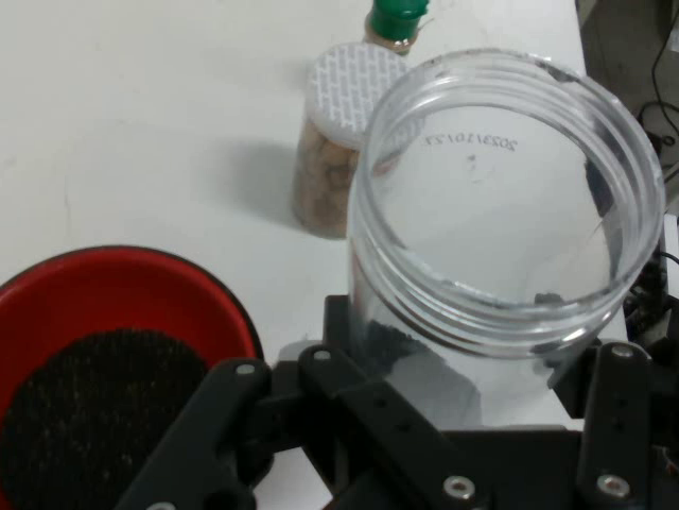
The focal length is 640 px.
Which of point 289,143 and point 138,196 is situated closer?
point 138,196

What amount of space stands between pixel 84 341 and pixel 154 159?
0.466 ft

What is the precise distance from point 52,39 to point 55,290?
0.770 feet

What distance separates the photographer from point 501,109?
165 mm

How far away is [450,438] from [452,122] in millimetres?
84

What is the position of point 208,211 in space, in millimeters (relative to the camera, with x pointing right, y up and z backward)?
(-91, 29, -443)

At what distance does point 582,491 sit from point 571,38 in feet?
1.84

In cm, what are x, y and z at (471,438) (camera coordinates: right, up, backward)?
(2.4, -3.3, -11.7)

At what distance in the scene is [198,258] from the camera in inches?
16.76

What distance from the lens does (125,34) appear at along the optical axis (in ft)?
1.65

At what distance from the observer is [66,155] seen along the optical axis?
1.460 ft

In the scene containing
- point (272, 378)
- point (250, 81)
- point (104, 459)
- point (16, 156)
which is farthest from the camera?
point (250, 81)

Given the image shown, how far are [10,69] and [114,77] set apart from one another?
0.236ft

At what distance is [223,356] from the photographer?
14.31 inches

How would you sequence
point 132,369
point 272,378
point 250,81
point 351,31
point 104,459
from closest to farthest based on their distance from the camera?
point 272,378 → point 104,459 → point 132,369 → point 250,81 → point 351,31

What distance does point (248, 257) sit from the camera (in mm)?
431

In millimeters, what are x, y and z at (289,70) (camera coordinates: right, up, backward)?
(-41, 146, -511)

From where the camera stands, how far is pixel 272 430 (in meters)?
0.14

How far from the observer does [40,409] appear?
0.35 m

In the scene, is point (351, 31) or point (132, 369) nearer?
point (132, 369)

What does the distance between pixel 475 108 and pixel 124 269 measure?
25.1cm

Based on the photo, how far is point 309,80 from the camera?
0.36 m

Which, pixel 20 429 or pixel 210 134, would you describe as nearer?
pixel 20 429
